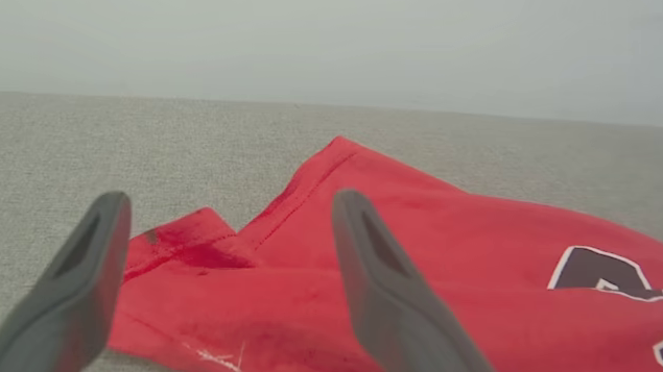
The depth of the point at (237, 25) is 567 millimeters.
The distance between the lens and the point at (172, 83) is 588 millimeters.
distance from the point at (473, 245) to the point at (586, 224) is roughly 67 millimeters
Depth comparison of the point at (586, 224) and the point at (300, 321): the farther is the point at (586, 224).
The actual distance between the point at (253, 215) and the point at (300, 321) is close to 105 millimeters.
The 3D distance between the point at (172, 83) and the point at (161, 238) comes to 400 millimeters.
The camera's distance to the point at (253, 215) comes out to 299 millimeters.
Given the point at (473, 245) and the point at (161, 238), the farther one from the lens is the point at (473, 245).
